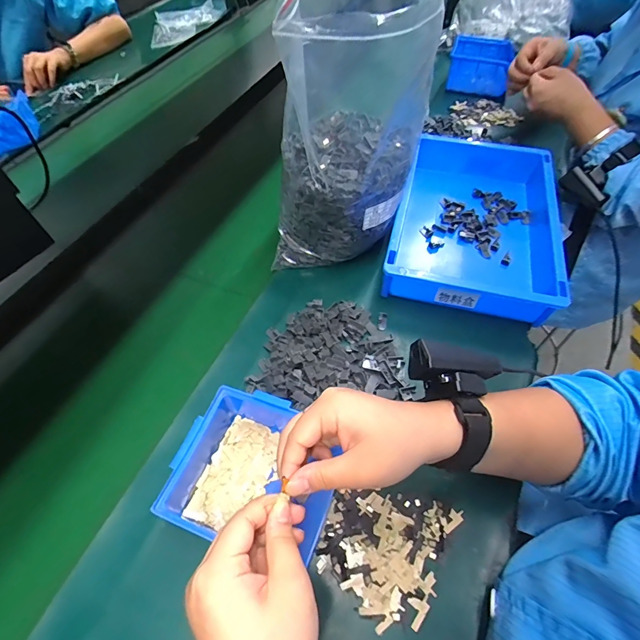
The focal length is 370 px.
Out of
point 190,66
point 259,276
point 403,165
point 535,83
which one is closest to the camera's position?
point 403,165

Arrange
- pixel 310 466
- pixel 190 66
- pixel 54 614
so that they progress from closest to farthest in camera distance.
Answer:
pixel 310 466 < pixel 54 614 < pixel 190 66

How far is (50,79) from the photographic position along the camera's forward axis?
0.933 m

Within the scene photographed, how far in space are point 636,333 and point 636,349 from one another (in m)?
0.206

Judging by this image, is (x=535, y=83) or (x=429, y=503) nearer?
(x=429, y=503)

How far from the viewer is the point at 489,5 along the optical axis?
0.817 meters

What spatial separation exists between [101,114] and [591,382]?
1.066 m

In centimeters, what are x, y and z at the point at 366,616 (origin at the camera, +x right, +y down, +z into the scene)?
(3.9, 25.0, 30.8)

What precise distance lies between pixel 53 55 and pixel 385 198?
3.512 ft

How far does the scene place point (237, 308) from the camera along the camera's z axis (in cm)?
51.0

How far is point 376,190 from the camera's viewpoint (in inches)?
16.81

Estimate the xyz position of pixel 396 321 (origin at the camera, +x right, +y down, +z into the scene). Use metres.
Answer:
(0.099, 0.002, 0.473)

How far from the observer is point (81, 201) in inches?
30.97

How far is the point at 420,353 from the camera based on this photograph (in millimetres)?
292

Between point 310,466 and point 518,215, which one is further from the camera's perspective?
point 518,215

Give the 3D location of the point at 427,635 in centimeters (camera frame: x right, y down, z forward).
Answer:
(8.8, 25.9, 30.0)

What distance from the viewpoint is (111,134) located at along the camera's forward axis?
0.833 metres

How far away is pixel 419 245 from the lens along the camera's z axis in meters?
0.542

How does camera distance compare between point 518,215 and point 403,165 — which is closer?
point 403,165

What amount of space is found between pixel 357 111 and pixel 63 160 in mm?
684

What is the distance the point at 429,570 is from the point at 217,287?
420mm

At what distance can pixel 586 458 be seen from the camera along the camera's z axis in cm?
28.3

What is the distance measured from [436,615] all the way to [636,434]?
0.714 ft
